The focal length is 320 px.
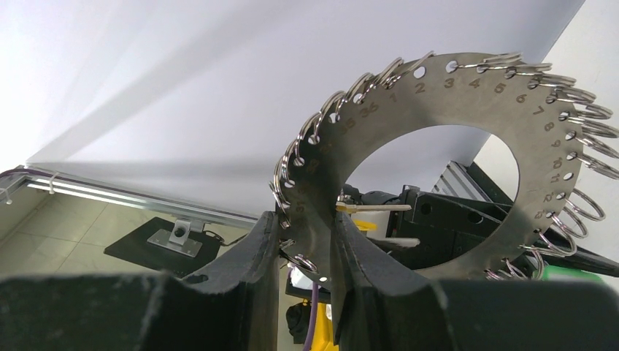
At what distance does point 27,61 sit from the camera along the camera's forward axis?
568 millimetres

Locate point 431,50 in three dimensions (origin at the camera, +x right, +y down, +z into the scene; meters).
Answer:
(0.227, -0.240, 0.588)

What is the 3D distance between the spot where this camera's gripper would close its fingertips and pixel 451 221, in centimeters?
12.3

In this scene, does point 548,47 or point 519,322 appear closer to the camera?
point 519,322

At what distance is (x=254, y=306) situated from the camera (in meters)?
0.067

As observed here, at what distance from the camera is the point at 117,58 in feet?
1.875

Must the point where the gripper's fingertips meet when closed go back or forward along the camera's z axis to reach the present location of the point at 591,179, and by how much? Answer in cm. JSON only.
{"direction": "forward", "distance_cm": 29.1}

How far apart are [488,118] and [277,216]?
0.320ft

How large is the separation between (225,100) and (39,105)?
36.6cm

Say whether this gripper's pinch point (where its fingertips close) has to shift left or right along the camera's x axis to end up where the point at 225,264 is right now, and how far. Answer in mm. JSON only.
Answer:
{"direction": "left", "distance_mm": 21}

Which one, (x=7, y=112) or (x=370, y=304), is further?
(x=7, y=112)

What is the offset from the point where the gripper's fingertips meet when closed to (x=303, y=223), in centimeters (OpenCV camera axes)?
(-0.2, 0.4, 0.1)

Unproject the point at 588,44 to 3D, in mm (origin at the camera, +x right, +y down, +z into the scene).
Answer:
(439, -211, 492)

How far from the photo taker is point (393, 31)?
22.28 inches

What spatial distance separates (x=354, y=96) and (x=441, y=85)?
34 millimetres

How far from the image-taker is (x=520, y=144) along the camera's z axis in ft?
0.445

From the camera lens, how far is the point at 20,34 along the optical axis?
1.780 feet

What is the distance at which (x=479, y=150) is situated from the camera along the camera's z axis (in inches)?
27.42

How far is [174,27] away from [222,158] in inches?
10.82

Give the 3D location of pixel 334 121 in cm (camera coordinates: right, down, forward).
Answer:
(1.0, -2.4, 13.2)

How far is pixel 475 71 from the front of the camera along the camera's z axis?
0.120m

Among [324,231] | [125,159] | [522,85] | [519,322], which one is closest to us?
[519,322]

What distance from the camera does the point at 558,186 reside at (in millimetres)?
145

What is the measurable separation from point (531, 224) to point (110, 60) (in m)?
0.676

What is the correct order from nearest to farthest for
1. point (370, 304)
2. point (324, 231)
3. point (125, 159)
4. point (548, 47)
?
point (370, 304) < point (324, 231) < point (548, 47) < point (125, 159)

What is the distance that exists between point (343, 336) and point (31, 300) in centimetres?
8.0

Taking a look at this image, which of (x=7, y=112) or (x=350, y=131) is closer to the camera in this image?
(x=350, y=131)
